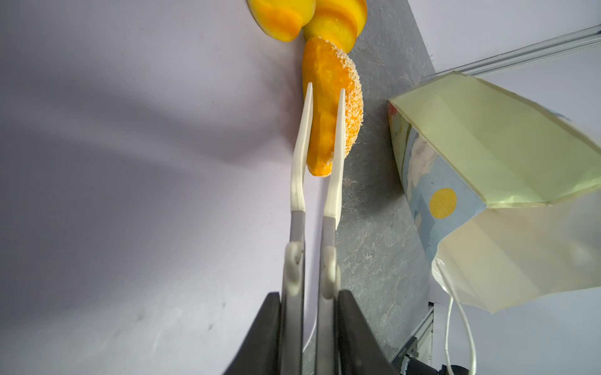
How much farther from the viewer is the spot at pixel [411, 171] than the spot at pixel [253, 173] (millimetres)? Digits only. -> 115
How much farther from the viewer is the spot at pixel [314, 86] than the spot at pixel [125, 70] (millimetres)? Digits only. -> 65
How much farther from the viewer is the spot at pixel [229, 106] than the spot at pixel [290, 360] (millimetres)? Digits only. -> 85
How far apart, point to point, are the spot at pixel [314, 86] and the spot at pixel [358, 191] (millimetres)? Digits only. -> 172
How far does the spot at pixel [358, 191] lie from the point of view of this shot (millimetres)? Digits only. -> 309
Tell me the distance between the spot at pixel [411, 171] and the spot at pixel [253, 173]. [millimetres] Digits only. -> 218
